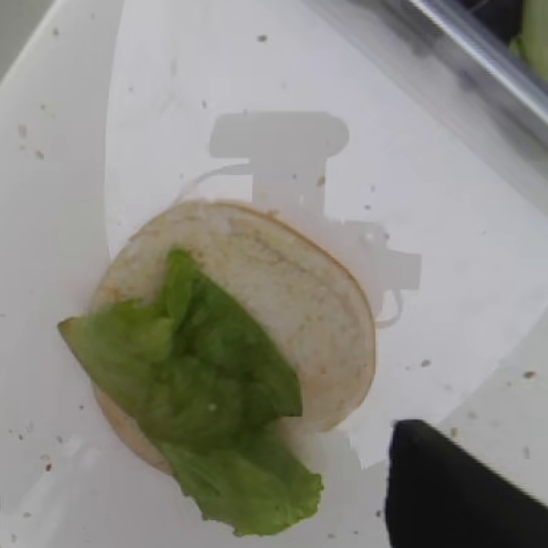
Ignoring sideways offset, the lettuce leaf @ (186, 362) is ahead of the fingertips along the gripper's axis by 67 mm.
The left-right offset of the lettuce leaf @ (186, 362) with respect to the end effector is 1 mm left.
